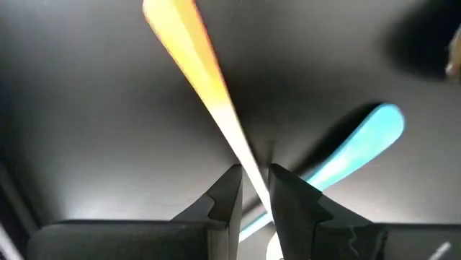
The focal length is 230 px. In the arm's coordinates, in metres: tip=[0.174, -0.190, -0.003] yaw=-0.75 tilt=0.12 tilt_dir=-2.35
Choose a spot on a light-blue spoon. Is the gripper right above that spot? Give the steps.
Light-blue spoon: pixel (378, 132)
Where the gripper would land: (252, 157)
Error right in the picture: about 0.055 m
Error up in the picture: about 0.020 m
Picture right, in the arm's axes = (cos(yaw), sin(yaw)) = (cos(-0.75), sin(-0.75)) = (0.732, -0.682)
Picture up, in the arm's axes = (-sin(yaw), cos(yaw)) = (0.682, 0.732)
Move = error right * picture right + error up * picture up = 0.055 * (0.732, -0.682) + 0.020 * (0.682, 0.732) = (0.054, -0.023) m
Target = tip + move = (0.174, -0.190) + (0.054, -0.023) = (0.228, -0.213) m
Length of the move = sqrt(0.054^2 + (-0.023)^2) = 0.059 m
Lined up (within 0.02 m)? 0.059 >= 0.02, so no
